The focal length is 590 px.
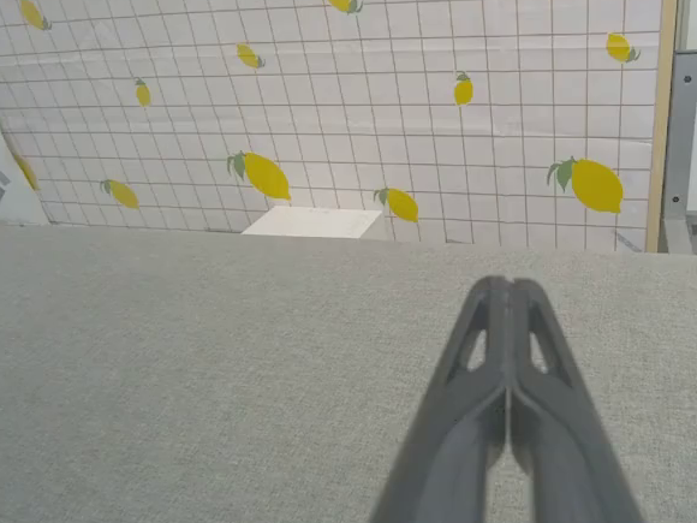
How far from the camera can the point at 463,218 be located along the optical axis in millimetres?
1007

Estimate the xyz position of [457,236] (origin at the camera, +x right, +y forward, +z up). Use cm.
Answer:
(19.1, 102.9, 4.3)

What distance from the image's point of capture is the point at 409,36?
88.6 centimetres

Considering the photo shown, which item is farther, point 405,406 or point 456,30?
point 456,30

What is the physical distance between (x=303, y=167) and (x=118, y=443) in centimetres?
80.9

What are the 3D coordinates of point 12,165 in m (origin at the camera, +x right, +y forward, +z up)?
(-0.691, 1.410, 0.204)

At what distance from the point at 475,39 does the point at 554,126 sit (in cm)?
17.6

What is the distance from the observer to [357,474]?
0.272 metres

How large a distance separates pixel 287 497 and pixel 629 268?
0.267 m

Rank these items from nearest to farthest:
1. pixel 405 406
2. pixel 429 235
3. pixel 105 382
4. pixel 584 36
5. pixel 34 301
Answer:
pixel 405 406
pixel 105 382
pixel 34 301
pixel 584 36
pixel 429 235

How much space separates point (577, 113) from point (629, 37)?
0.425ft

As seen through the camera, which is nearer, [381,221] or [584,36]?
[584,36]

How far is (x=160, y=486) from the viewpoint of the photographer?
29.6 cm

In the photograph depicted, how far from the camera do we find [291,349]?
366mm

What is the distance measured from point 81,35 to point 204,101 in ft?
0.815

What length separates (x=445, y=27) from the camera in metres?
0.854

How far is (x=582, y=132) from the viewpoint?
0.838 meters

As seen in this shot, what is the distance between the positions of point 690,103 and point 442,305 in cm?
77.4

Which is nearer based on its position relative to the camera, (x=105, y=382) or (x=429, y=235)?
(x=105, y=382)

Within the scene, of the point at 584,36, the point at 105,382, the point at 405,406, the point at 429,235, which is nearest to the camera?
the point at 405,406

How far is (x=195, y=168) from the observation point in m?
1.205

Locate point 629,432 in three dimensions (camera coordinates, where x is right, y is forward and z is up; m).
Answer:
(0.127, 0.253, -0.079)

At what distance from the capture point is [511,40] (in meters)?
0.820
